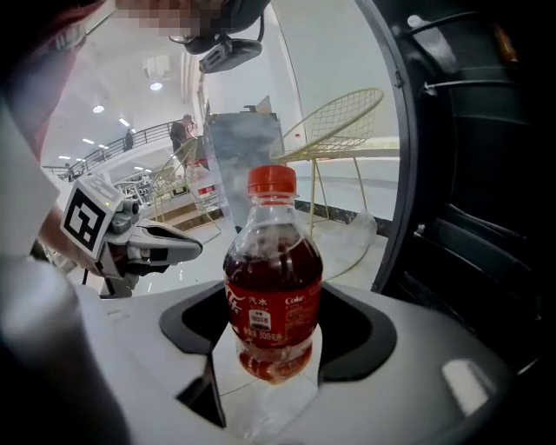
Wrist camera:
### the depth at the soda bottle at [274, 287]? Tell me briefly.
Maybe 6.7 centimetres.

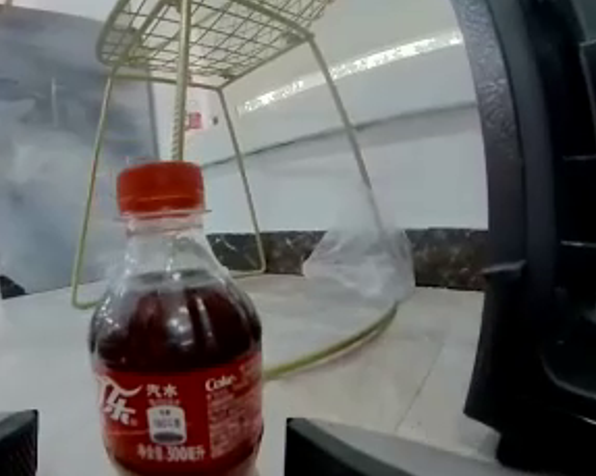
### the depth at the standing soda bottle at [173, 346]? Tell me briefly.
Maybe 7.3 centimetres.

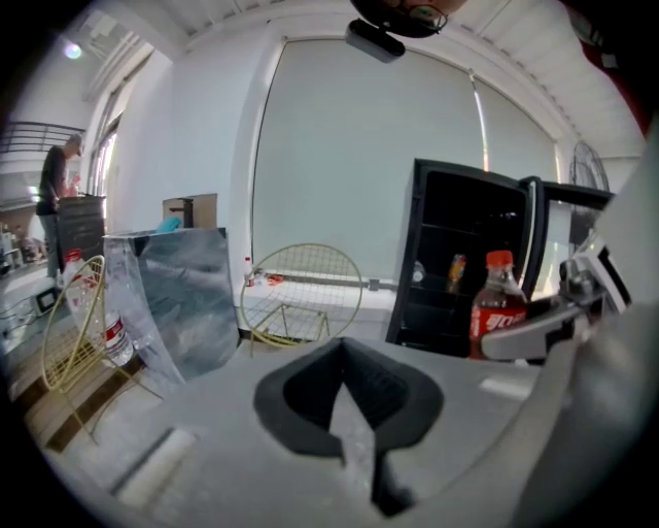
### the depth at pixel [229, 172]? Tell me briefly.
Maybe 73.6 centimetres.

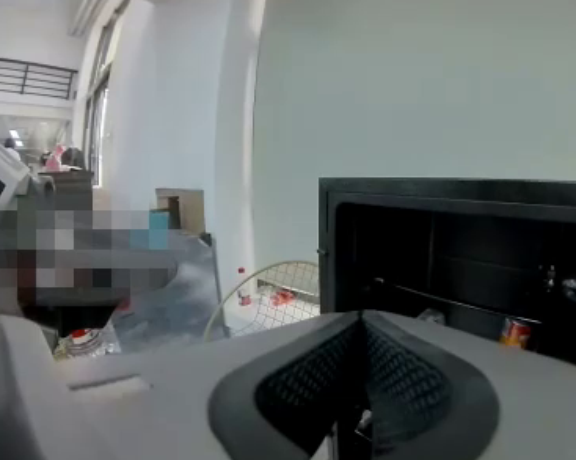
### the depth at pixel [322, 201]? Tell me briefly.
Maybe 34.4 centimetres.

